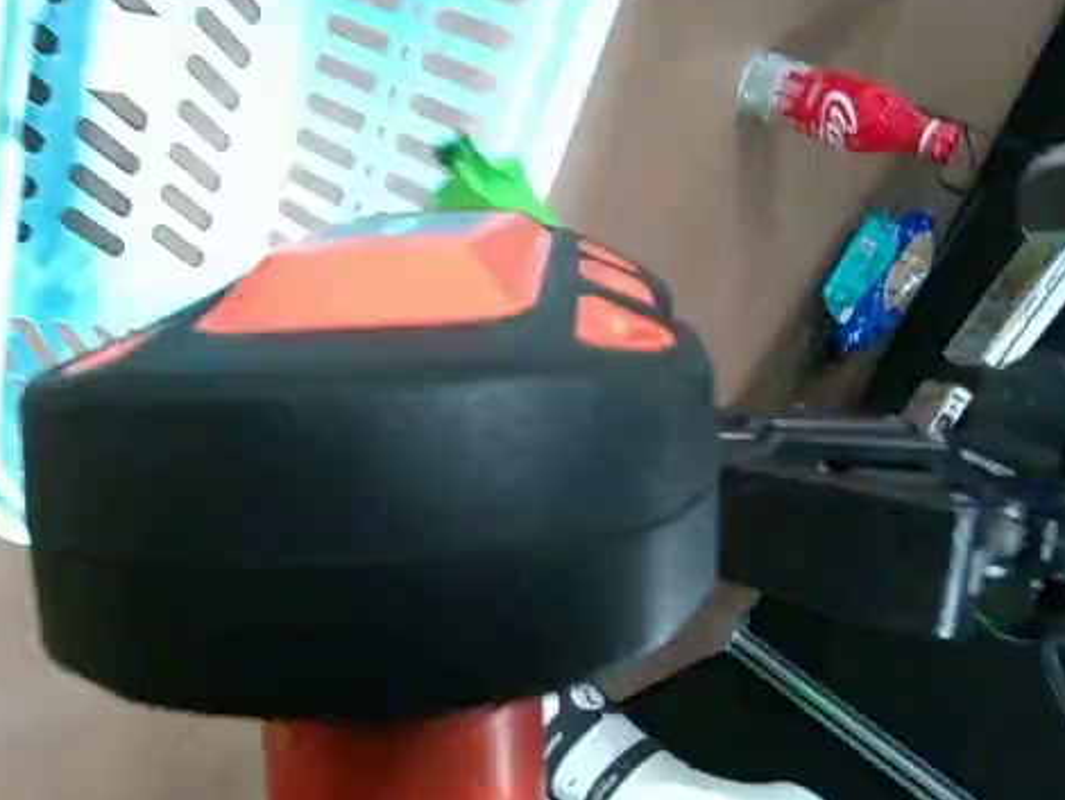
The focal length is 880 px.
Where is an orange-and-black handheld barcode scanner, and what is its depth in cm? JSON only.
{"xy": [370, 497], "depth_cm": 6.8}
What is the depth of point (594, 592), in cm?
7.5
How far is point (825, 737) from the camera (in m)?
1.42
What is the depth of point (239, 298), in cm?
9.2
